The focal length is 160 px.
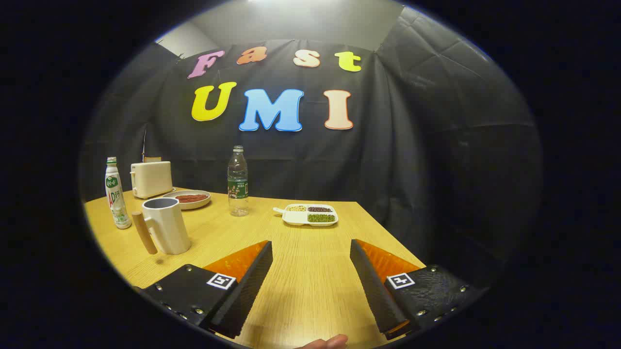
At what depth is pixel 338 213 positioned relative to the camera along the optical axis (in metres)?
0.466

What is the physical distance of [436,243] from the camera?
0.578 meters

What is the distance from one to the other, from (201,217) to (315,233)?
31.4 cm

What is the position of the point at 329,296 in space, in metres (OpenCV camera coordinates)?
(0.020, 0.165, 0.144)

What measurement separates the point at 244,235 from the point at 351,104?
2.854 feet

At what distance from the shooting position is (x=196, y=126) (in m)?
0.694

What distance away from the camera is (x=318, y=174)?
811 mm

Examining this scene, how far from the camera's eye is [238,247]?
0.803 feet

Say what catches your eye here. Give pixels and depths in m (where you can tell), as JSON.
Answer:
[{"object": "bottle", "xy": [237, 182], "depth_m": 0.402}, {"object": "cup", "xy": [166, 225]}]

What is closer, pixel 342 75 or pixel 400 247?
pixel 400 247

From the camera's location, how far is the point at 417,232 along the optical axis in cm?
64.6

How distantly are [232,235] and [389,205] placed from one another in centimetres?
72.2

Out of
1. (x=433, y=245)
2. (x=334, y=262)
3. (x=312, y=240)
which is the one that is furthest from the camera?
(x=433, y=245)

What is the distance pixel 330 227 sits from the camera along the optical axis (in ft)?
1.206

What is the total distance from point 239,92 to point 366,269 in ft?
3.323

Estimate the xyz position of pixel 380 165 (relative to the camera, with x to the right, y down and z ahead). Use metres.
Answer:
(0.346, -0.089, 0.772)

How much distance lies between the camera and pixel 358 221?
0.402 meters

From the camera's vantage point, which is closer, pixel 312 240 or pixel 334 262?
pixel 334 262
